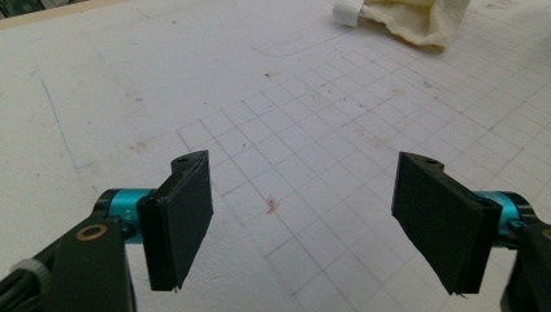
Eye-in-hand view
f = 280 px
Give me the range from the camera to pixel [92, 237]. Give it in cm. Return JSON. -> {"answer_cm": 6.3}
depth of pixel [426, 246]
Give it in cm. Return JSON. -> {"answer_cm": 8.5}
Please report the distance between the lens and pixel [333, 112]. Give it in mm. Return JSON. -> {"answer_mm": 231}
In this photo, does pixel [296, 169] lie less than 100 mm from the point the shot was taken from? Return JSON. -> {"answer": false}
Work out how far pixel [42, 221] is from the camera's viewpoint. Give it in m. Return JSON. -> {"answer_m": 0.166}
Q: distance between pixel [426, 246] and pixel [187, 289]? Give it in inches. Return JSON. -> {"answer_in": 4.5}
